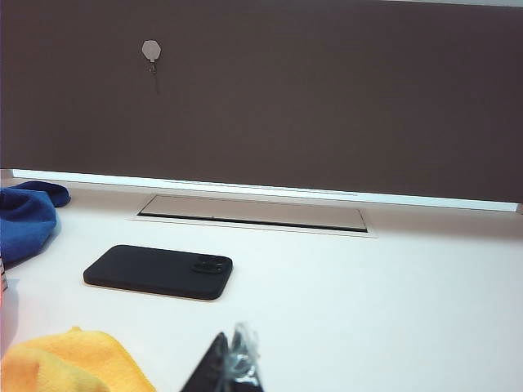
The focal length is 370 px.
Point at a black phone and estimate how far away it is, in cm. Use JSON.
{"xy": [136, 269], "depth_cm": 44.5}
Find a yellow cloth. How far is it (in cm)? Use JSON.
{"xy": [29, 367], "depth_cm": 26.5}
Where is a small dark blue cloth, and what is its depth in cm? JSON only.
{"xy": [28, 203], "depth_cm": 52.5}
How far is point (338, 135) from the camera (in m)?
0.665
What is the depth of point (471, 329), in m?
0.386
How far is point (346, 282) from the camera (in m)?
0.456
